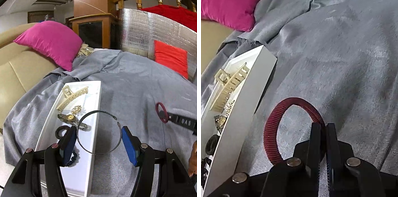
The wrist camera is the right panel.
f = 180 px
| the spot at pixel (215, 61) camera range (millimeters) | 496 |
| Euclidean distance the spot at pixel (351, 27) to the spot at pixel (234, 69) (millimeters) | 263 |
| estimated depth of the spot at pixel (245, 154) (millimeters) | 241 |
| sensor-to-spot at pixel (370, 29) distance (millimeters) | 243 |
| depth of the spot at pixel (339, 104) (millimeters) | 201 |
